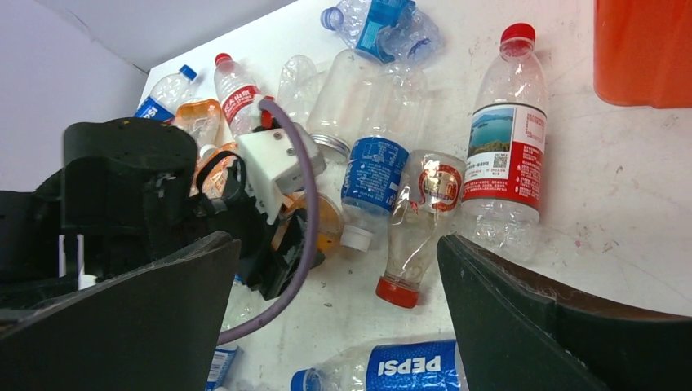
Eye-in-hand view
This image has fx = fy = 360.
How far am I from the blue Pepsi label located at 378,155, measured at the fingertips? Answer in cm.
23.0 centimeters
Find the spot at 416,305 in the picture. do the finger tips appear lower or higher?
higher
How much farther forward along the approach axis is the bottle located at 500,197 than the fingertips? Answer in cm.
10.2 centimeters
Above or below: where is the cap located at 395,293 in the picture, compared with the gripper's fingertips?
below
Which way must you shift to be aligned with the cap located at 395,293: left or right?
right
